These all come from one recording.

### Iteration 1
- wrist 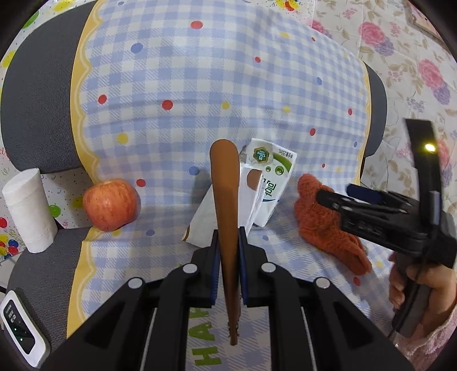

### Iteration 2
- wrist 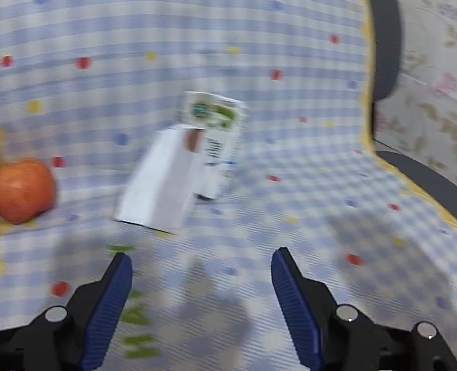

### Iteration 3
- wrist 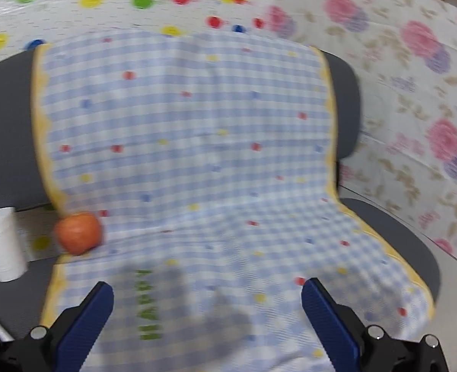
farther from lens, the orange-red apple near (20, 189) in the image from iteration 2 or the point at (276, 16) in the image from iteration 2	the point at (276, 16) in the image from iteration 2

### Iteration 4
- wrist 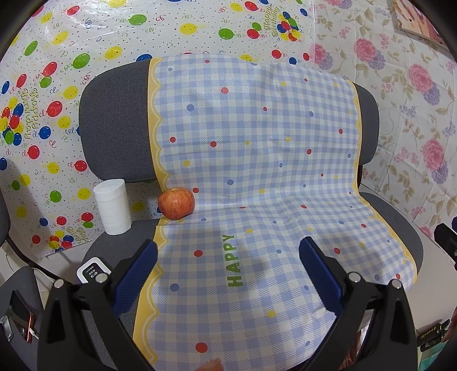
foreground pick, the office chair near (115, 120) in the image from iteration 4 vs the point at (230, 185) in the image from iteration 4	the office chair near (115, 120) in the image from iteration 4
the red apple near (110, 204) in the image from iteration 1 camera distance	0.179m
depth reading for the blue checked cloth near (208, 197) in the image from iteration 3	0.434m
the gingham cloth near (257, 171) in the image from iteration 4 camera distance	0.404m
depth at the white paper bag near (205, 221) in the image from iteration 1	0.202m
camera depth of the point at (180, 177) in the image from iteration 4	0.381m
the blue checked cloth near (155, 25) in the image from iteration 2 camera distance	0.265m
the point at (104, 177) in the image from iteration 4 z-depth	0.327m
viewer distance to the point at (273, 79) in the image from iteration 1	0.213m
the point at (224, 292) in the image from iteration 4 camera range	0.230m
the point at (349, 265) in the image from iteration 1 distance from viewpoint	0.177m
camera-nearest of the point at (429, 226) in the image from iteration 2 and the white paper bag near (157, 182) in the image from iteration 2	the white paper bag near (157, 182) in the image from iteration 2
